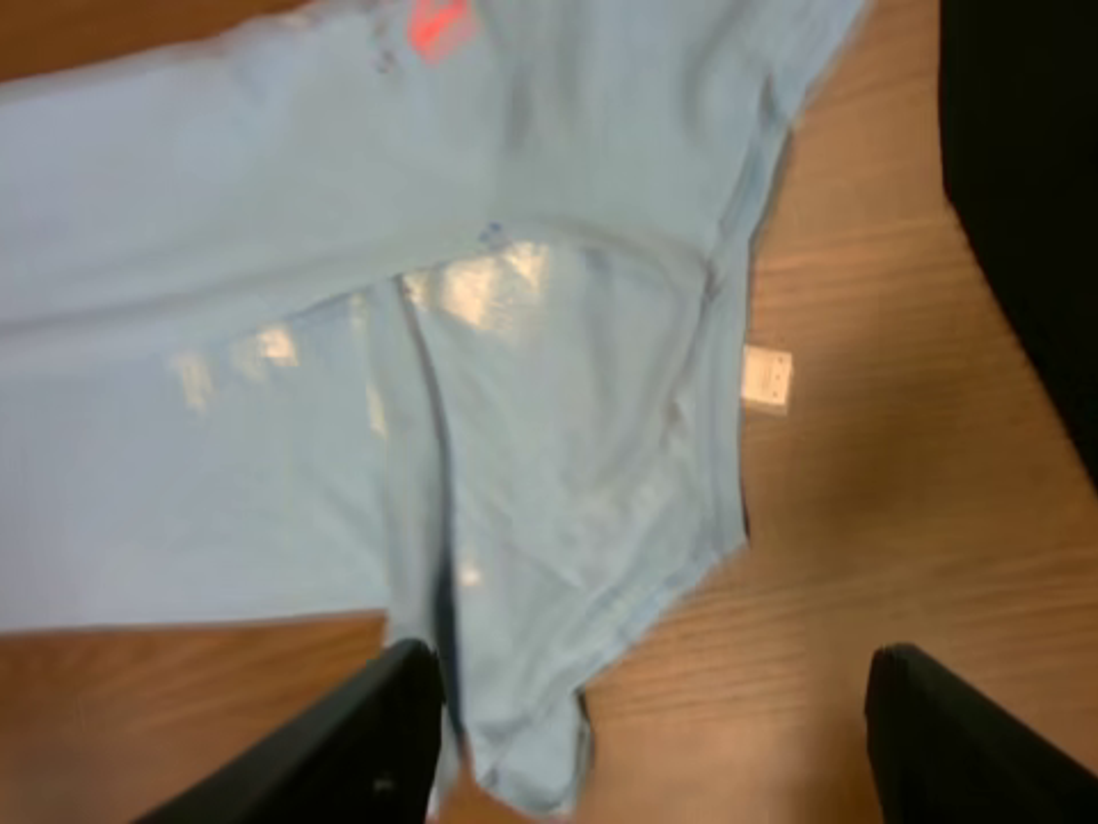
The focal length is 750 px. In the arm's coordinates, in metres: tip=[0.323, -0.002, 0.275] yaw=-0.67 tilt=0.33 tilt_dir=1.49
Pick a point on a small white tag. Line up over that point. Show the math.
Small white tag: at (767, 365)
Going straight down, the gripper lands at: (761, 395)
Error right in the image: about 0.002 m
Error up in the image: about 0.015 m
Image right, in the arm's axes = (cos(yaw), sin(yaw)) = (cos(-0.67), sin(-0.67)) = (0.784, -0.621)
Image up, in the arm's axes = (-sin(yaw), cos(yaw)) = (0.621, 0.784)
Move = error right * image right + error up * image up = 0.002 * (0.784, -0.621) + 0.015 * (0.621, 0.784) = (0.011, 0.011) m
New position = tip + move = (0.323, -0.002) + (0.011, 0.011) = (0.334, 0.009) m
Length of the move = sqrt(0.011^2 + 0.011^2) = 0.016 m
Lined up before moving (within 0.02 m)? 0.016 < 0.02, so yes
